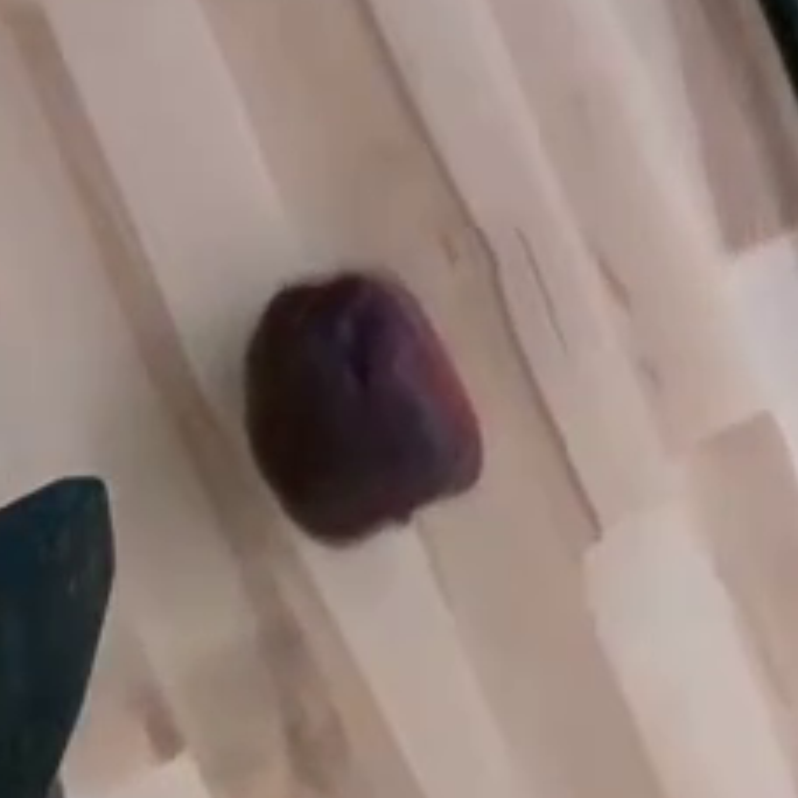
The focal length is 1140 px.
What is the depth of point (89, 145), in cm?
34.0
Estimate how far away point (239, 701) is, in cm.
34.4
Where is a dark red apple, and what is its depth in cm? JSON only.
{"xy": [358, 404], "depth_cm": 30.0}
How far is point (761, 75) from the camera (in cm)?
40.2
